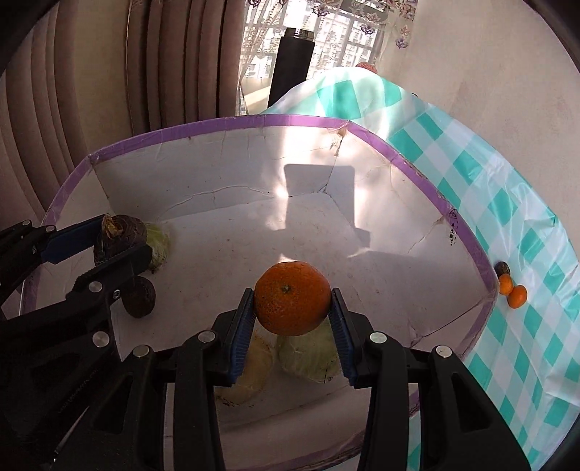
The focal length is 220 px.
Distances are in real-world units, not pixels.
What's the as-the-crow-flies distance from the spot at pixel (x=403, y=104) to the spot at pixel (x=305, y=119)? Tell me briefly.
Estimated: 21.1 cm.
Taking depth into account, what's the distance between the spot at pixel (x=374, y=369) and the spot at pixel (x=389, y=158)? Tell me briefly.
They're about 21.1 cm apart.
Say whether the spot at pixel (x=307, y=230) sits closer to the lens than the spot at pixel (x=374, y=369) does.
nope
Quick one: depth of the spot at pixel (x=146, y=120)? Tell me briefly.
It's 54.7 cm away.
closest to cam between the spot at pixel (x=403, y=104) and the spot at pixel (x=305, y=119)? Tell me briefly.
The spot at pixel (x=305, y=119) is closest.
